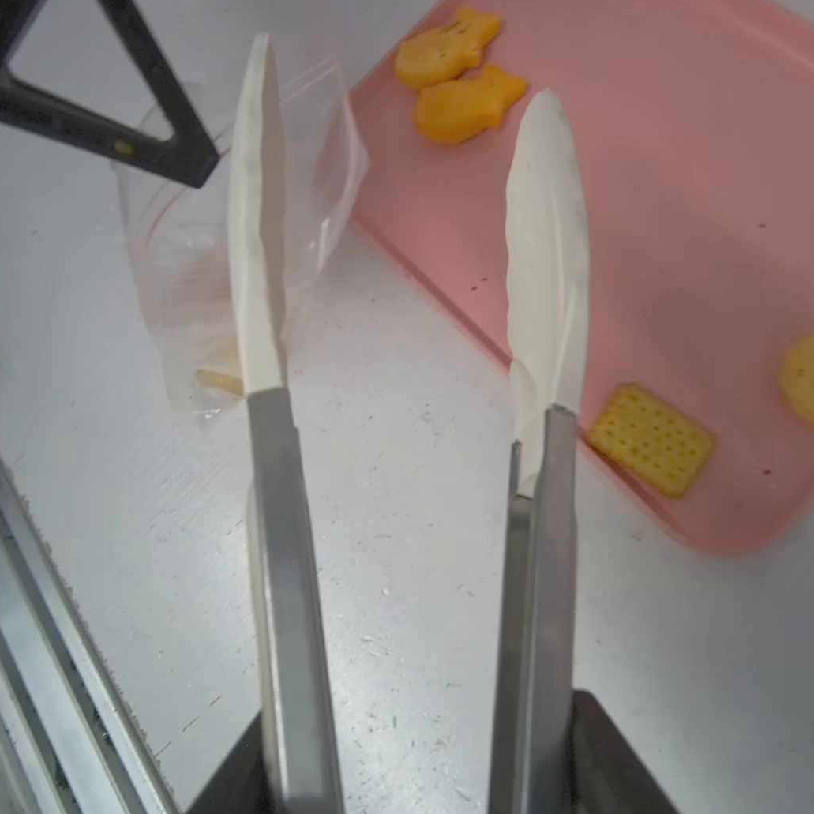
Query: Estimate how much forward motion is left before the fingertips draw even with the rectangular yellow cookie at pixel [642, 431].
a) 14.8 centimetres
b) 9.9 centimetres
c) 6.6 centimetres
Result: a
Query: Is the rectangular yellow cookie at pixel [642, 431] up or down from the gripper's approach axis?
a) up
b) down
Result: b
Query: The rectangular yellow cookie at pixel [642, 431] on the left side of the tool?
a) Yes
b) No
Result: b
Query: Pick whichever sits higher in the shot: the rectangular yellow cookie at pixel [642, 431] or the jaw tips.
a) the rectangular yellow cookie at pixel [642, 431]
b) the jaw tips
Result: a
